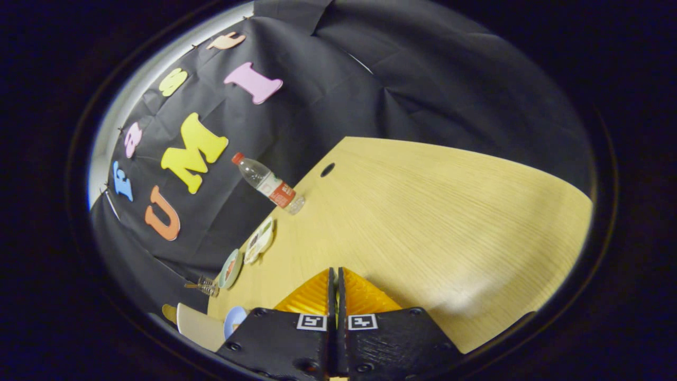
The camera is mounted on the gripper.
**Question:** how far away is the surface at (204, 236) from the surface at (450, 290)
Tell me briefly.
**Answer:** Just about 103.4 cm.

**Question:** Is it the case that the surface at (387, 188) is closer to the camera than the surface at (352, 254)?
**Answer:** no

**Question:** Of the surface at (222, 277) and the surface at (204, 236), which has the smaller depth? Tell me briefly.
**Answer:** The surface at (222, 277) is the nearer one.

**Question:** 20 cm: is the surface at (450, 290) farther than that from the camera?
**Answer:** no

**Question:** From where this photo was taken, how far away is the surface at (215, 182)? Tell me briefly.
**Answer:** Roughly 63.6 cm from the viewpoint.

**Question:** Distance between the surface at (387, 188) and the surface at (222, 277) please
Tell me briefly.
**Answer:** About 74.5 cm.

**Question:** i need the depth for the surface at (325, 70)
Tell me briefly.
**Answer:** 59.5 cm.

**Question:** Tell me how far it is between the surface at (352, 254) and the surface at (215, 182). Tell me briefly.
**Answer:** Approximately 76.4 cm.

